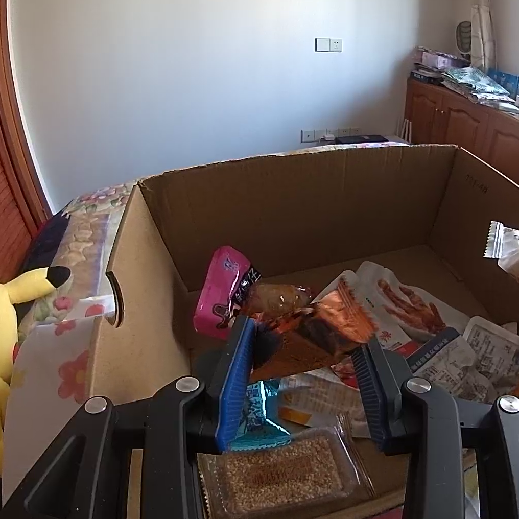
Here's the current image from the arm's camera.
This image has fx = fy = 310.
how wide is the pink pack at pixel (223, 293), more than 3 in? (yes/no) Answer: No.
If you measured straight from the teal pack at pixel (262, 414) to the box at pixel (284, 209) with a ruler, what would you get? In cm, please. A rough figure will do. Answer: 15 cm.
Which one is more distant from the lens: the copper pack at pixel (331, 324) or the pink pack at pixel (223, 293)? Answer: The pink pack.
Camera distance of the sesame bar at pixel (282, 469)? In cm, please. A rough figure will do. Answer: 14 cm.
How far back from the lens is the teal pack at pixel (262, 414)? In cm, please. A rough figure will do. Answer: 16 cm.
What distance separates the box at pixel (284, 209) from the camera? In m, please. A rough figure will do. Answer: 0.25 m.
